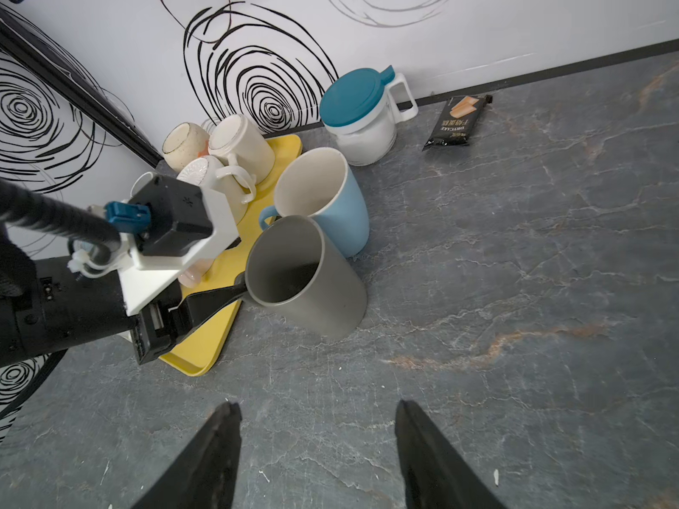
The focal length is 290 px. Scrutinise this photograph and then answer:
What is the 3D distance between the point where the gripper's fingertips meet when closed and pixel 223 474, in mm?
30

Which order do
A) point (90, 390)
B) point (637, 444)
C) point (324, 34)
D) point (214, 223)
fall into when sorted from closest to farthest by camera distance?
point (214, 223) → point (637, 444) → point (324, 34) → point (90, 390)

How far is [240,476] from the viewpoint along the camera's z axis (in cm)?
28.7

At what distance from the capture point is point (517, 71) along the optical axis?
1.254 feet

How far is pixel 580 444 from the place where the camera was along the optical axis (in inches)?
8.23

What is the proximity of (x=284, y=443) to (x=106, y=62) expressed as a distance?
2.431 ft

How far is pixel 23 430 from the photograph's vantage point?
1.530 ft

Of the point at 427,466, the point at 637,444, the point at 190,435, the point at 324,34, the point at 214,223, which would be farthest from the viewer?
the point at 324,34

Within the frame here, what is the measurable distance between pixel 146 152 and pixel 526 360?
0.890 m

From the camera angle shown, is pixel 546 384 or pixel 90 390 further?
pixel 90 390

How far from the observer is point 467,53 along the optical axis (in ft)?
1.249

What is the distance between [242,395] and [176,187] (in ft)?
0.862

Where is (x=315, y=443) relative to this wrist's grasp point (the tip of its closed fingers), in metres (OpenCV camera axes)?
(-0.015, 0.120, 0.180)

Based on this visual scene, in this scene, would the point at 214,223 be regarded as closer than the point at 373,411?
Yes

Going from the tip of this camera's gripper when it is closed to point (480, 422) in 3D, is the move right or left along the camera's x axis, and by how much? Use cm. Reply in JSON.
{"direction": "right", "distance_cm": 11.8}

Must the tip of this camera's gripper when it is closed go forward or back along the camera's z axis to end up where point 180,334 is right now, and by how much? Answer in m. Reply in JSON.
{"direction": "forward", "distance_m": 0.107}

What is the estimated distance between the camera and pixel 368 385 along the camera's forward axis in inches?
10.93

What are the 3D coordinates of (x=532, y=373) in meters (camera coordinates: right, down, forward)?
(0.149, 0.087, 0.235)

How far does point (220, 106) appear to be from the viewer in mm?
568

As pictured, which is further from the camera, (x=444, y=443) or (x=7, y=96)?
(x=7, y=96)

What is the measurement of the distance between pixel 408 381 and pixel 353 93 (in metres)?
0.305

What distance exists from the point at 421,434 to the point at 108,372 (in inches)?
22.02

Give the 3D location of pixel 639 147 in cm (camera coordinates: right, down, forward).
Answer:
(26.5, -8.9, 27.6)

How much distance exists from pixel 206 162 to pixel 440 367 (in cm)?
39.3

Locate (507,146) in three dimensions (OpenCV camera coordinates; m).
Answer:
(0.183, -0.111, 0.328)

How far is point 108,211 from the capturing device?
12.8 cm

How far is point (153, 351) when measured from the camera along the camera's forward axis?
186 millimetres
